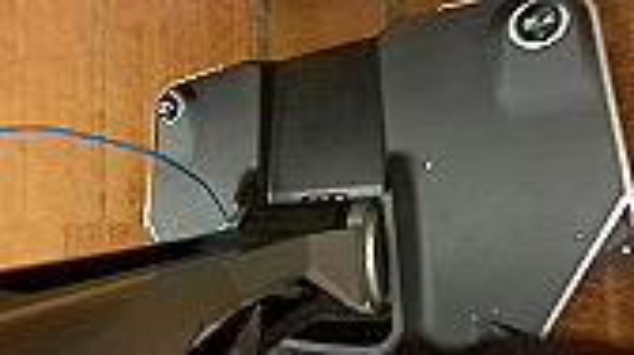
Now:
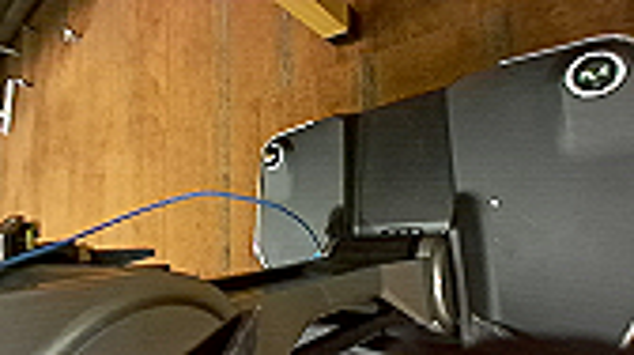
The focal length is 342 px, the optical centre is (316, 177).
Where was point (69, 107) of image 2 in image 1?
out of view
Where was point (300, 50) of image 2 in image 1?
out of view
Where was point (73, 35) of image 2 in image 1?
out of view
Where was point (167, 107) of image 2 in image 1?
[27, 30]
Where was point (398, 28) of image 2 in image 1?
out of view
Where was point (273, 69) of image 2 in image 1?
out of view
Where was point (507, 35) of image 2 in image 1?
out of view
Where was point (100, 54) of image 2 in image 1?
out of view
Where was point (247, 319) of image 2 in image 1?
on the gripper
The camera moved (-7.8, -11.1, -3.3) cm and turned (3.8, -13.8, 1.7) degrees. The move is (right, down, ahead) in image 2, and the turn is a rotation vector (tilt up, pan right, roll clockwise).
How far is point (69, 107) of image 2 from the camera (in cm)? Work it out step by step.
In image 1: out of view, so can't triangulate
Depth ≈ 248.4 cm
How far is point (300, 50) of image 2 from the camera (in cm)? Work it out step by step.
In image 1: out of view, so can't triangulate
Depth ≈ 109.0 cm
